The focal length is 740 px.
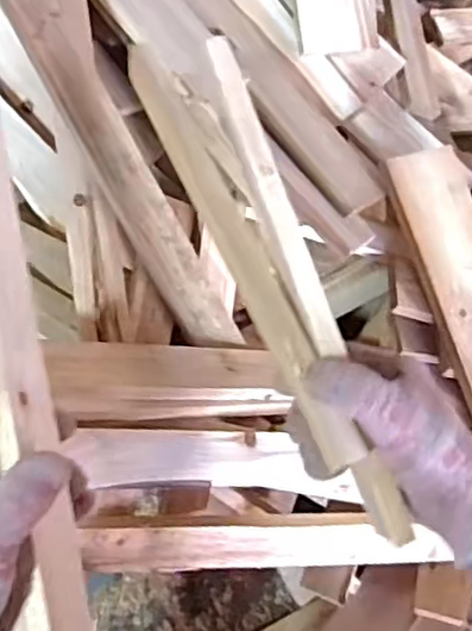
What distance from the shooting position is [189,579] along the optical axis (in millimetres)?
723

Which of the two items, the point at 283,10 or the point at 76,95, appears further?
the point at 283,10

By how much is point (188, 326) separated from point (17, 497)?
24.9 cm

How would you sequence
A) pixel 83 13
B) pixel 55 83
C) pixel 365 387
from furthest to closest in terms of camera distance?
1. pixel 83 13
2. pixel 55 83
3. pixel 365 387

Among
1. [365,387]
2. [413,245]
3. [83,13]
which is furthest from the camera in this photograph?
[413,245]

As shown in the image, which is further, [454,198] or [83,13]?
[454,198]

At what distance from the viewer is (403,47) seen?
785mm

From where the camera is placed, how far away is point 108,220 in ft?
1.89

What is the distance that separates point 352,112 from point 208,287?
26.7 cm

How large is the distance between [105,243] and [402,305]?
0.28 meters

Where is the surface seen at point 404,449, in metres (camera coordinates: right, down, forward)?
(0.093, 0.073, 0.425)

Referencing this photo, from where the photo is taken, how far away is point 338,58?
0.73 metres

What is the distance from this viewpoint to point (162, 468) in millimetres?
535

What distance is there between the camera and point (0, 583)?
36.3 centimetres

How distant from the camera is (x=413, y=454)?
424 millimetres

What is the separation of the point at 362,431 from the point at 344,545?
0.739 ft

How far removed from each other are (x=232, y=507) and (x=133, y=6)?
44.9cm

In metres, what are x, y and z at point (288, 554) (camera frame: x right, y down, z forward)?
(0.040, 0.184, 0.602)

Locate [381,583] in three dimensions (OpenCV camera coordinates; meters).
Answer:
(0.126, 0.232, 0.683)

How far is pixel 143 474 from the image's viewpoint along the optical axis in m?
0.53

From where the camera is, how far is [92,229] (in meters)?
0.57

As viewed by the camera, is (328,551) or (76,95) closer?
(76,95)

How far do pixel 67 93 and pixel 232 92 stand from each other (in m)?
0.17
